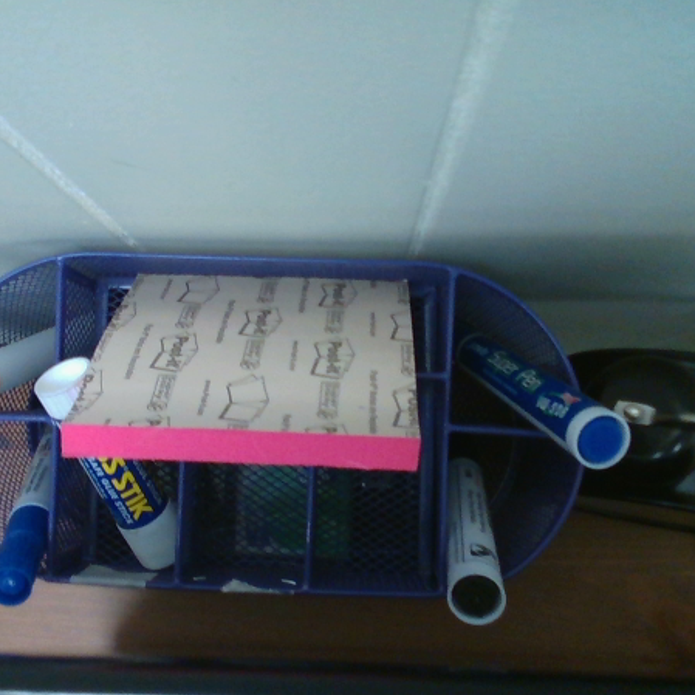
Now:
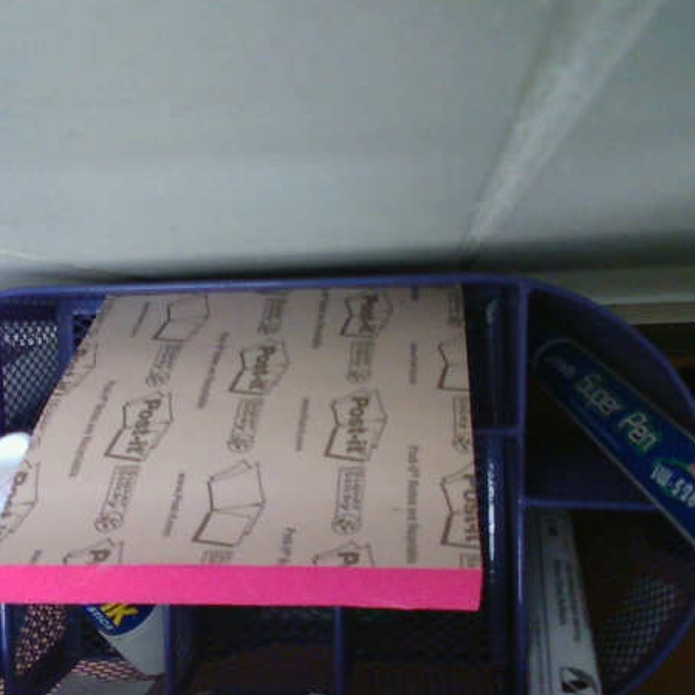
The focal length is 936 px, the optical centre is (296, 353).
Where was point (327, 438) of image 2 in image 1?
[312, 364]
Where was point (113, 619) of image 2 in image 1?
[134, 514]
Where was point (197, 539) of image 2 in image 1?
[222, 417]
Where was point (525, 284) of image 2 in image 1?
[454, 269]
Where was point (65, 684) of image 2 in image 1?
[89, 570]
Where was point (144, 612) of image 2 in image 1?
[158, 510]
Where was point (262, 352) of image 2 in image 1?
[261, 313]
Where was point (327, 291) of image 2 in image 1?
[308, 279]
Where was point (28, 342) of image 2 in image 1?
[76, 303]
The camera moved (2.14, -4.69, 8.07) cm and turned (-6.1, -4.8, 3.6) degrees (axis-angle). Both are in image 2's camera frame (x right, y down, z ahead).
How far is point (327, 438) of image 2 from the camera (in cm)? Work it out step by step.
Same point in image 1: (312, 364)
Lens distortion: small
Corrected for the turn = (312, 364) rotated by (6.1, 4.8, -3.6) degrees = (389, 260)
Shift in y = 260 - 438 = -178 px
Pixels from centre = 260 - 353 = -93 px
Depth = (focal length * move down - pixels from centre * move ahead) / shift = (936 * (-4.69) - (-93) * 8.07) / (-178) = (-4389.84 - (-750.51)) / (-178) = -3639.33 / (-178) = 20.4 cm
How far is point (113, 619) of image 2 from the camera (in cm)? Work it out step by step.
Same point in image 1: (134, 514)
Lens distortion: small
Corrected for the turn = (134, 514) rotated by (6.1, 4.8, -3.6) degrees = (222, 419)
Shift in y = 419 - 619 = -200 px
Pixels from centre = 419 - 353 = 66 px
Depth = (focal length * move down - pixels from centre * move ahead) / shift = (936 * (-4.69) - 66 * 8.07) / (-200) = (-4389.84 - 532.62) / (-200) = -4922.46 / (-200) = 24.6 cm
